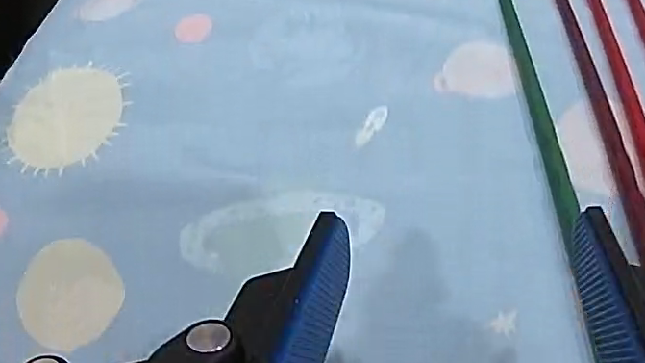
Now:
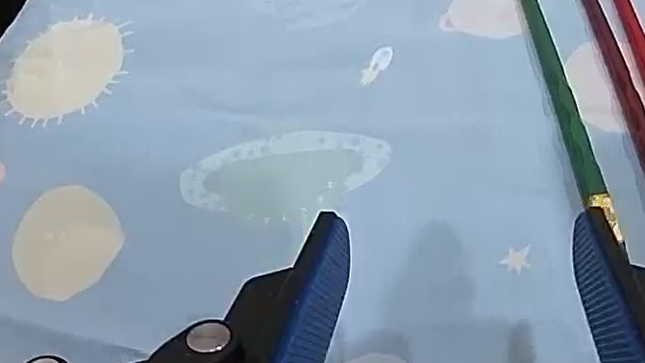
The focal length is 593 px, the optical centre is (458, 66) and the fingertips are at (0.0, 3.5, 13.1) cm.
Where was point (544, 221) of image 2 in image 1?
[533, 283]
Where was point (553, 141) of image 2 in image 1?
[543, 204]
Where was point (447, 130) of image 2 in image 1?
[440, 193]
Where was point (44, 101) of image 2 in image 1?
[45, 151]
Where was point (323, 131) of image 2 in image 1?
[319, 192]
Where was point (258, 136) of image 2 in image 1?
[255, 196]
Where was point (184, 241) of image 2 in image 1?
[184, 298]
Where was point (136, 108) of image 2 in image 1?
[136, 162]
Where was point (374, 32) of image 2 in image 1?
[369, 90]
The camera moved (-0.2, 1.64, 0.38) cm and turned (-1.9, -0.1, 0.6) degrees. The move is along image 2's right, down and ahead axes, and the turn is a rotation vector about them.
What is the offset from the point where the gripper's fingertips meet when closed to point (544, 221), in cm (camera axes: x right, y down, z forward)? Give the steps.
Same point in image 1: (533, 283)
Lens distortion: too large to triangulate
Depth by eye ≈ 18.7 cm
Right of the camera = (x - centre x) × depth / focal length = (544 - 458) × 18.7 / 593 = 2.7 cm
Down from the camera = (y - centre y) × depth / focal length = (221 - 66) × 18.7 / 593 = 4.9 cm
Offset = (right, down, depth) - fingertips = (2.7, 4.9, 18.7) - (0.0, 3.5, 13.1) = (2.7, 1.4, 5.6) cm
Between the fingers? no
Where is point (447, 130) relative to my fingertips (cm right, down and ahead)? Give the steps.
Same point in image 1: (440, 193)
Lens distortion: small
With the camera's turn undone = (440, 193) rotated by (1.9, 0.1, -0.6) degrees = (442, 173)
Shift in y = 173 - 130 = 43 px
Pixels from centre = 173 - 66 = 107 px
Depth = (focal length × move down - pixels from centre × move ahead) / shift = (593 × 1.64 - 107 × 0.38) / 43 = (972.52 - 40.66) / 43 = 931.86 / 43 = 21.7 cm
Right of the camera = (x - centre x) × depth / focal length = (447 - 458) × 21.7 / 593 = -0.4 cm
Down from the camera = (y - centre y) × depth / focal length = (130 - 66) × 21.7 / 593 = 2.3 cm
Offset = (right, down, depth) - fingertips = (-0.4, 2.3, 21.7) - (0.0, 3.5, 13.1) = (-0.4, -1.2, 8.6) cm
Between the fingers? no
